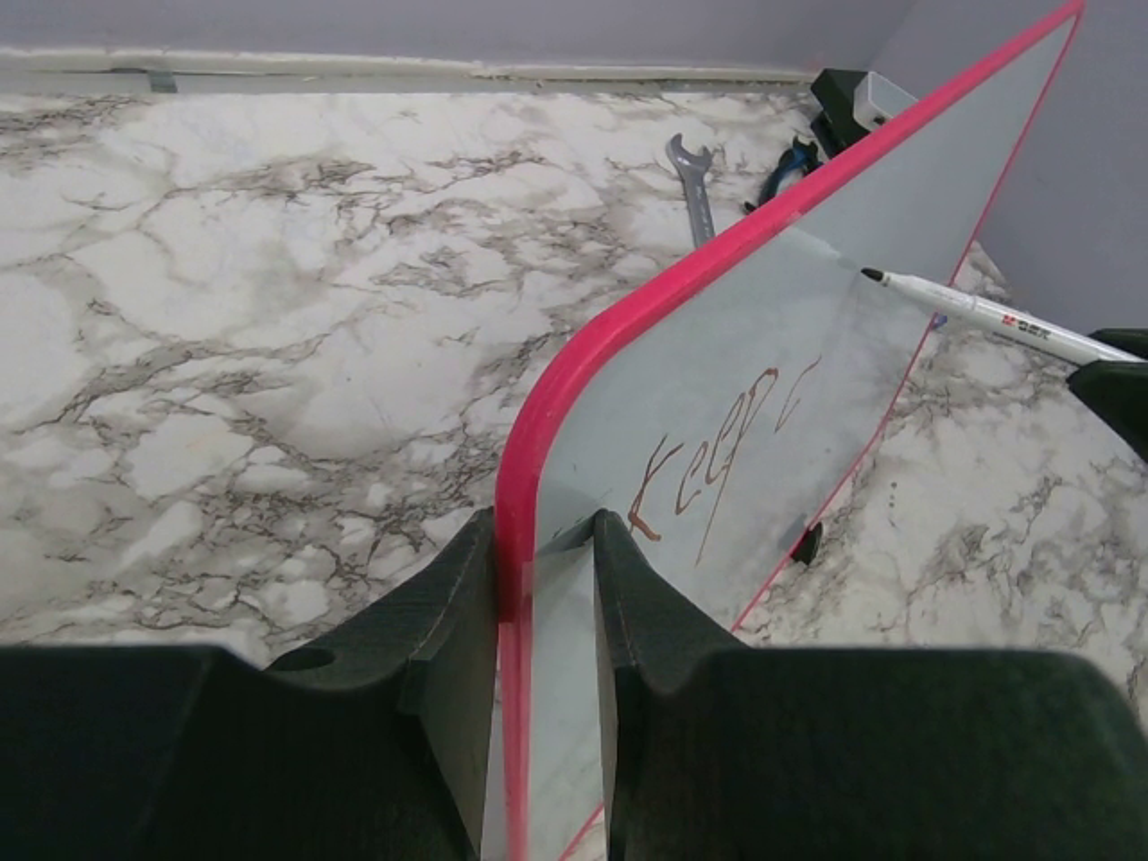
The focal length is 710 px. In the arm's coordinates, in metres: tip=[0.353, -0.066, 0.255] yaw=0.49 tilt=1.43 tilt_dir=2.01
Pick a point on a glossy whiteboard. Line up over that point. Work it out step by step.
Glossy whiteboard: at (720, 402)
Where the gripper would land: (548, 528)
Offset right in the image: about 0.044 m
Offset up in the image: about 0.039 m
Image right, in the arm's axes = (cos(yaw), sin(yaw)) = (cos(0.49), sin(0.49)) = (0.882, 0.471)
Image up, in the arm's axes = (-sin(yaw), cos(yaw)) = (-0.471, 0.882)
Move = offset right * image right + offset up * image up = 0.044 * (0.882, 0.471) + 0.039 * (-0.471, 0.882) = (0.020, 0.055) m
Target = tip + move = (0.353, -0.066) + (0.020, 0.055) = (0.373, -0.011) m
Distance to move = sqrt(0.020^2 + 0.055^2) = 0.059 m
Lined up already (within 0.02 m)? 0.059 >= 0.02, so no
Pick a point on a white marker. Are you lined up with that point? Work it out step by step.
White marker: at (987, 314)
Where the gripper would land: (548, 528)
Offset right in the image: about 0.140 m
Offset up in the image: about 0.088 m
Image right, in the arm's axes = (cos(yaw), sin(yaw)) = (cos(0.49), sin(0.49)) = (0.882, 0.471)
Image up, in the arm's axes = (-sin(yaw), cos(yaw)) = (-0.471, 0.882)
Move = offset right * image right + offset up * image up = 0.140 * (0.882, 0.471) + 0.088 * (-0.471, 0.882) = (0.082, 0.144) m
Target = tip + move = (0.353, -0.066) + (0.082, 0.144) = (0.435, 0.078) m
Distance to move = sqrt(0.082^2 + 0.144^2) = 0.166 m
Lined up (within 0.02 m)? 0.166 >= 0.02, so no
